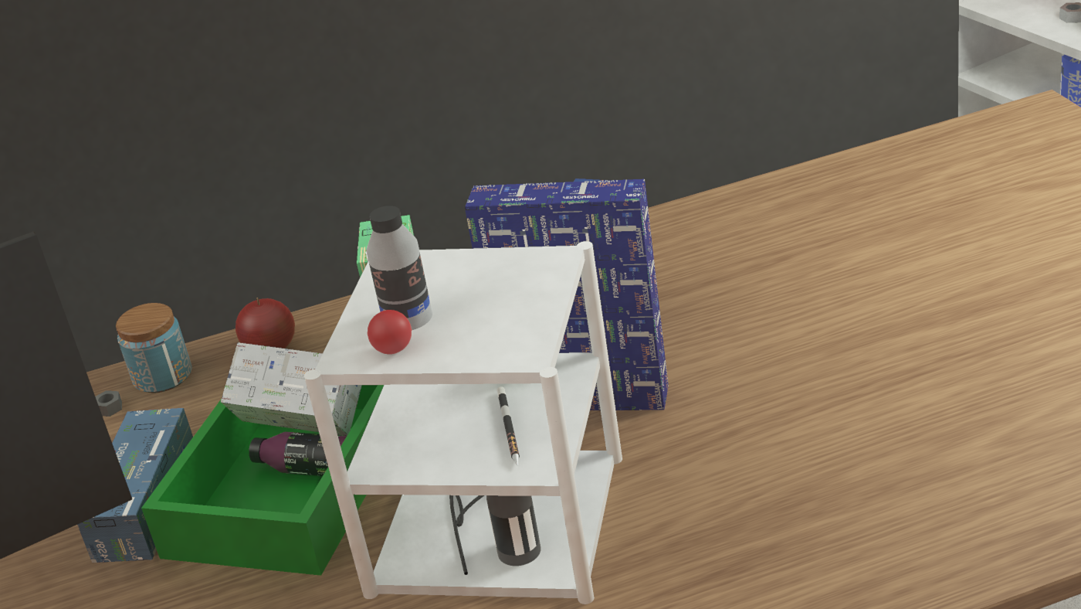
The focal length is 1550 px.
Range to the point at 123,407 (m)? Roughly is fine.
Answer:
About 2.0 m
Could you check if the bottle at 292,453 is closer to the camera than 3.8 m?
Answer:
Yes
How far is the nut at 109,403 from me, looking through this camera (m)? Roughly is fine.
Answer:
About 2.0 m
